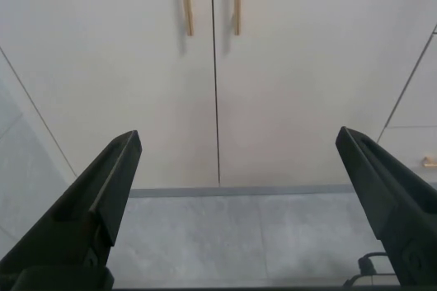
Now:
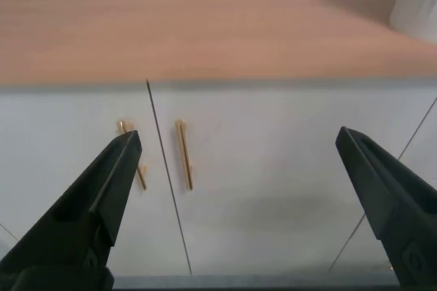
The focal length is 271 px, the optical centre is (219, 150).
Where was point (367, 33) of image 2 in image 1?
out of view
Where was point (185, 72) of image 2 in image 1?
out of view
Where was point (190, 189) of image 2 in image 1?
[237, 34]
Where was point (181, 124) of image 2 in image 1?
out of view
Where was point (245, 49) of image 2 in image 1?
out of view
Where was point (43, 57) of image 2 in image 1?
out of view
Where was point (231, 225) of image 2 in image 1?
[267, 106]
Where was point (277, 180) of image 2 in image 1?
[322, 31]
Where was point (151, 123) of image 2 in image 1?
out of view
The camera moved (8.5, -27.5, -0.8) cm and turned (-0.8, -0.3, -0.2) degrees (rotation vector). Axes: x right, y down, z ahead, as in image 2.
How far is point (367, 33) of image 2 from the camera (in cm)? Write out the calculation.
Match in image 1: out of view, so can't triangulate
Depth ~ 40.3 cm
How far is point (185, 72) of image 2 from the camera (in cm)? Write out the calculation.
Match in image 1: out of view, so can't triangulate
Depth ~ 32.3 cm
